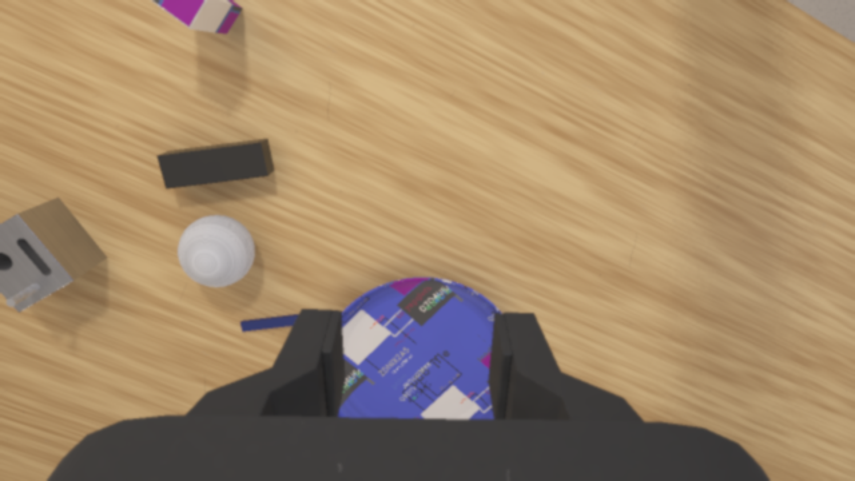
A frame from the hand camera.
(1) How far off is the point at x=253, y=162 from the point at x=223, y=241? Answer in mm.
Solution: 63
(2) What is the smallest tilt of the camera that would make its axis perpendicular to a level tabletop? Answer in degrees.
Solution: 18
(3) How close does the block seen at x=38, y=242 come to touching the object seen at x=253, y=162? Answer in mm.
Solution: 89
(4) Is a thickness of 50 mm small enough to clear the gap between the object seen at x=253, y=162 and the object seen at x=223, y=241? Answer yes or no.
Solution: No.
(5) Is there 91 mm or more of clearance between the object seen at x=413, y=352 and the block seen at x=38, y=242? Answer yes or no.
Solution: Yes.
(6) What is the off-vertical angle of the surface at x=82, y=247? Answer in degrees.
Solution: 0
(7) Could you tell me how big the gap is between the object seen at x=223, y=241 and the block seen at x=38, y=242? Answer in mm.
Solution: 74
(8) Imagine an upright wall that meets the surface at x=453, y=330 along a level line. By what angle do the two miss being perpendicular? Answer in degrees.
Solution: 0
